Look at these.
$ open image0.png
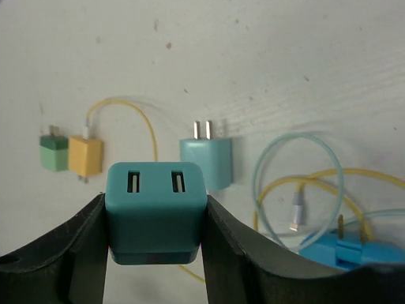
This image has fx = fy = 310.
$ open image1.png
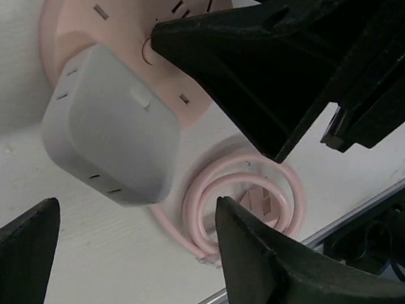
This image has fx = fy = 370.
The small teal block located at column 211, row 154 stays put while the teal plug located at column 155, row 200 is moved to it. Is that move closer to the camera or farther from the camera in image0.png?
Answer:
farther
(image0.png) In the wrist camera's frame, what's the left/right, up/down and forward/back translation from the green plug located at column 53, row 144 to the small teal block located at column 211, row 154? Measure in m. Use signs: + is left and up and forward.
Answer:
-0.182, -0.019, -0.161
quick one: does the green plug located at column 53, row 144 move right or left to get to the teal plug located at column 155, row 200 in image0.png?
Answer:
right
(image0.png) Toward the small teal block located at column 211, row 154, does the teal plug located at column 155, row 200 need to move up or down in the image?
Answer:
up
